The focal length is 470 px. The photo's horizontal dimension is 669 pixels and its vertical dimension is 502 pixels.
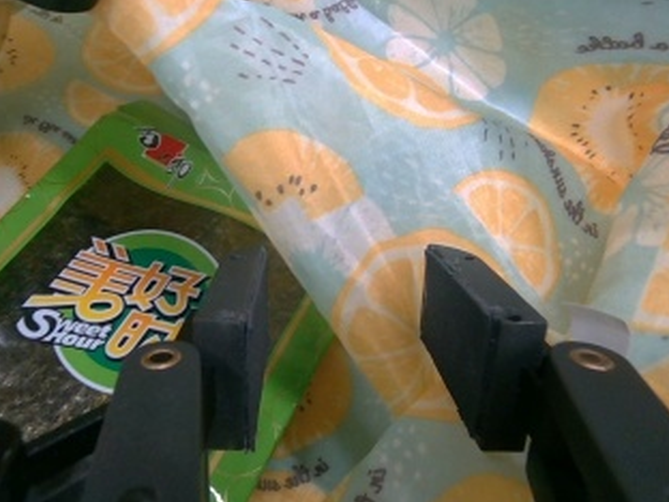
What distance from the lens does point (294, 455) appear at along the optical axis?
0.14 metres

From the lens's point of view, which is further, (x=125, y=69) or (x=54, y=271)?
(x=125, y=69)

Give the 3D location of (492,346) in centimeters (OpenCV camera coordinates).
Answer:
(2.3, 1.4, 7.1)

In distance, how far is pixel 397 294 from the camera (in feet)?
0.32

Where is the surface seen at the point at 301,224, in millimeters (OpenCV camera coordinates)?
(-7, -5, 92)

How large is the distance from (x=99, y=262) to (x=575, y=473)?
0.13 meters

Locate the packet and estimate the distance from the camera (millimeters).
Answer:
(54, 318), 125 millimeters

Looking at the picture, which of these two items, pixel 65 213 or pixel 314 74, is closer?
pixel 314 74

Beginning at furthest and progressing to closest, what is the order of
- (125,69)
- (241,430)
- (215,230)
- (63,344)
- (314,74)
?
(125,69)
(215,230)
(63,344)
(314,74)
(241,430)

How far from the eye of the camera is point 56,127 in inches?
6.66

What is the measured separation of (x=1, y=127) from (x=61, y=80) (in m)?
0.03

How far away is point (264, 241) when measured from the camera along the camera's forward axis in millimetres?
147

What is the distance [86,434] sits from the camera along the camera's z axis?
2.44 inches

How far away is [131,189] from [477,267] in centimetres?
11.1

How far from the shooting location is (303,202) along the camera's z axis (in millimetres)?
91

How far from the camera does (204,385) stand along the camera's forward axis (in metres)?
0.07

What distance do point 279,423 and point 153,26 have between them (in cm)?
9.6

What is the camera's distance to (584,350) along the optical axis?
0.07 m
